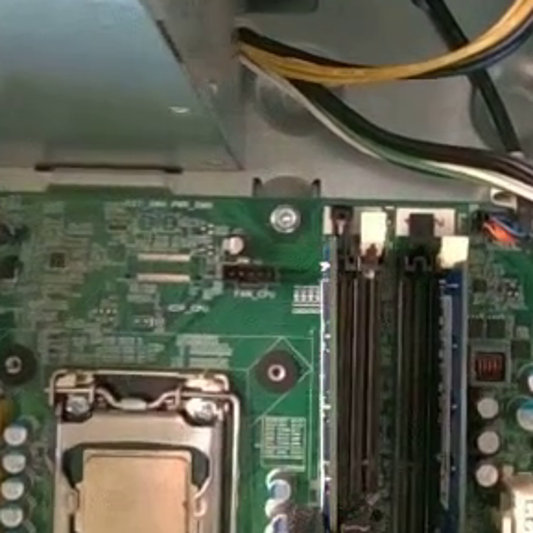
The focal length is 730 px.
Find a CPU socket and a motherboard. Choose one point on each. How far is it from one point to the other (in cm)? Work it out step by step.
CPU socket: pixel (144, 436), depth ≈ 20.3 cm
Motherboard: pixel (17, 412), depth ≈ 20.8 cm
Offset across the image ≈ 3.8 cm
Depth offset = 20.8 − 20.3 = 0.5 cm
Total distance = √(offset across the image² + depth offset²) = √(3.8² + 0.5²) = 3.8 cm
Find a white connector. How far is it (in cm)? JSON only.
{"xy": [524, 498], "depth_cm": 18.3}
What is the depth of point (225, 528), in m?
0.204
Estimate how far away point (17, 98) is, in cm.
13.8
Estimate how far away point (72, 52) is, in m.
0.108
